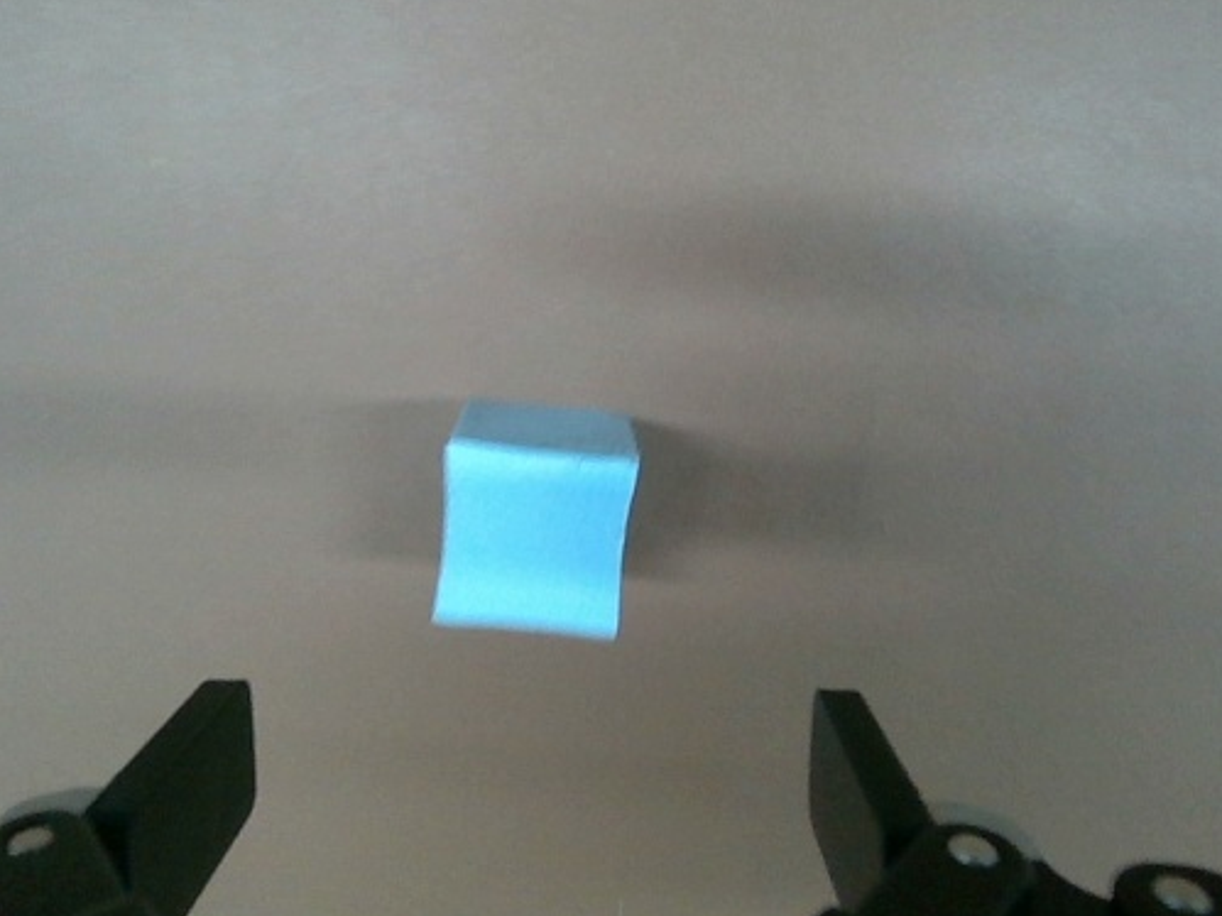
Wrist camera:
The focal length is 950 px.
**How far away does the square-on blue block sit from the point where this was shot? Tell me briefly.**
The depth of the square-on blue block is 0.29 m.

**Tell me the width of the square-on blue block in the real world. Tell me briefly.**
The square-on blue block has a width of 0.06 m.

